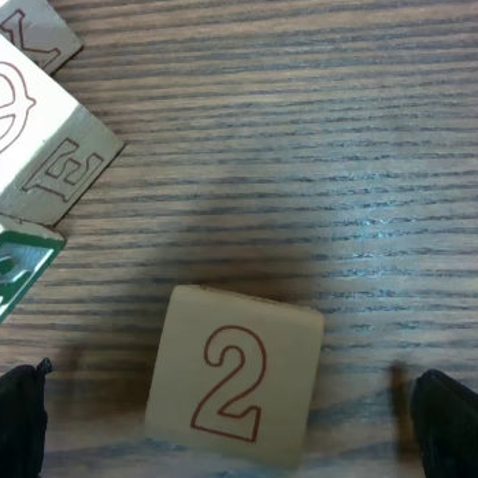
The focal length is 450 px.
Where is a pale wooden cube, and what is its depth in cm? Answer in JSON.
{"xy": [239, 347], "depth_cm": 8.4}
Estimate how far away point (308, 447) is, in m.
0.11
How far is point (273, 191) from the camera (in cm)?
11.8
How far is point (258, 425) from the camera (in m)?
0.08
